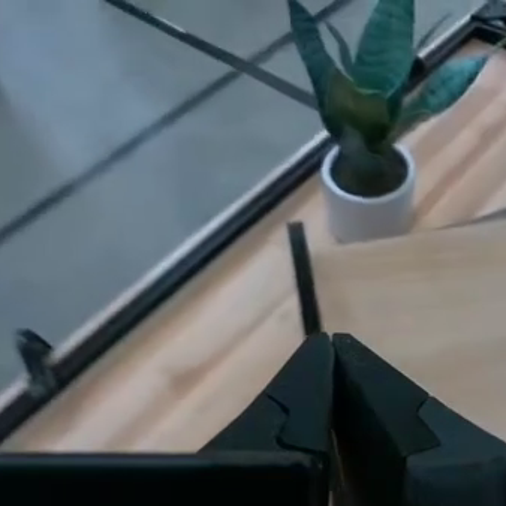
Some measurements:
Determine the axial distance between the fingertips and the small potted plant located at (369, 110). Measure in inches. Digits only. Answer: 11.7
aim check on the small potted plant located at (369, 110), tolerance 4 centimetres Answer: No.
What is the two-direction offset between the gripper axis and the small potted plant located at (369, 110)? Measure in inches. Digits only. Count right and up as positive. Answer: (1.8, 1.8)
